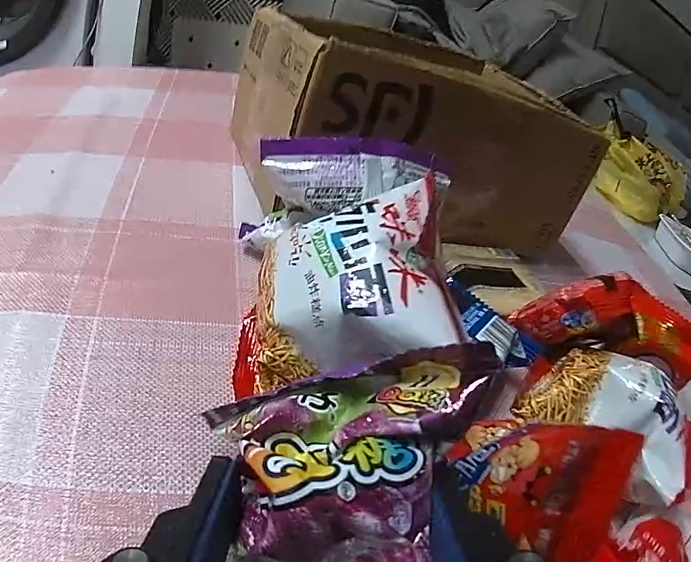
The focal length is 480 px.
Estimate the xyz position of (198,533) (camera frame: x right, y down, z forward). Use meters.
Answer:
(-0.030, 0.050, 0.085)

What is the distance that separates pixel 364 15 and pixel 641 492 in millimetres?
1620

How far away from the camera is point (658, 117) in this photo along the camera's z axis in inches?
103.91

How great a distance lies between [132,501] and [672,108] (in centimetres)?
446.8

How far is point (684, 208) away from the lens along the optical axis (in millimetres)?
1587

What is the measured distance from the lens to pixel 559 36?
7.218ft

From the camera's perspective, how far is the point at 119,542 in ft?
0.475

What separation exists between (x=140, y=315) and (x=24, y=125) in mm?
300

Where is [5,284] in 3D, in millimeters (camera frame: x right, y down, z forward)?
(-190, -5, 222)

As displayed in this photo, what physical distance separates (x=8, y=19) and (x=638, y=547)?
206.7cm

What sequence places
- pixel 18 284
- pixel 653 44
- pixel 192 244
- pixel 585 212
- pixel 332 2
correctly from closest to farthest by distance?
1. pixel 18 284
2. pixel 192 244
3. pixel 585 212
4. pixel 332 2
5. pixel 653 44

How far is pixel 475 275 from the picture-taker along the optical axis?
32.8 centimetres

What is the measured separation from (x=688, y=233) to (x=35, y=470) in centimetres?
149.4

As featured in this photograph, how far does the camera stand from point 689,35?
280.0 centimetres

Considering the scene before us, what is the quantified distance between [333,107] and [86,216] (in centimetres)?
17.6

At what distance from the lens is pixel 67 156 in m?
0.347

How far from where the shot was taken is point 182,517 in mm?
90

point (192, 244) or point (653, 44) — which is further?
point (653, 44)

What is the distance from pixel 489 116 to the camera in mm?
299

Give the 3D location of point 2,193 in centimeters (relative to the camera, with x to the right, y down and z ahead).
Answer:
(-24.9, -7.4, 28.4)

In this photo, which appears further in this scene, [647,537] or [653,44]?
[653,44]

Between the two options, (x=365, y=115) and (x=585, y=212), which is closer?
(x=365, y=115)

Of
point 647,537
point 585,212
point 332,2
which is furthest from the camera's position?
point 332,2
